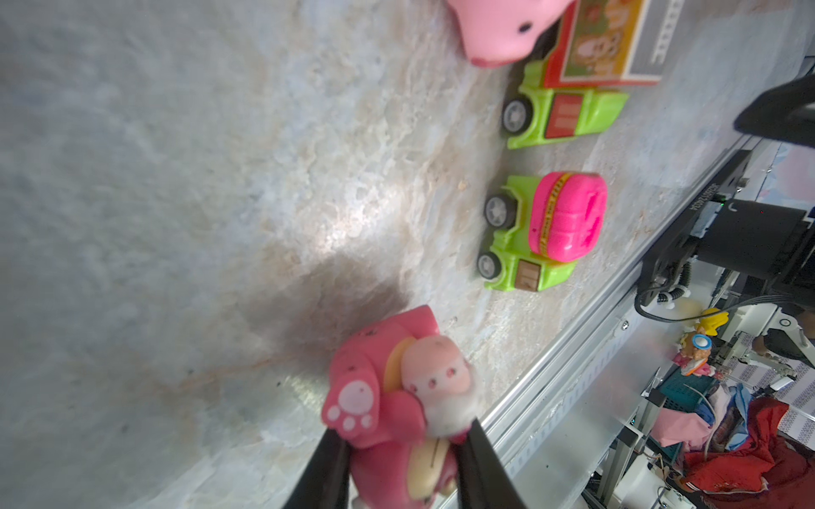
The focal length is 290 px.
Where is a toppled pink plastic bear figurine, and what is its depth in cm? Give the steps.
Pixel: (403, 401)
Edges: (340, 436), (481, 387)
Apparent span = sqrt((481 - 340)**2 + (436 - 387)**2) = 149 px
Actual span ~ 3.7 cm
Distance = focal length * actual span / apparent span = 290 * 3.7 / 149 = 7.2 cm
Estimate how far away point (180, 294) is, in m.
0.069
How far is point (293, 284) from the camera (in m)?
0.084
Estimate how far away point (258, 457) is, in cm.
10.0
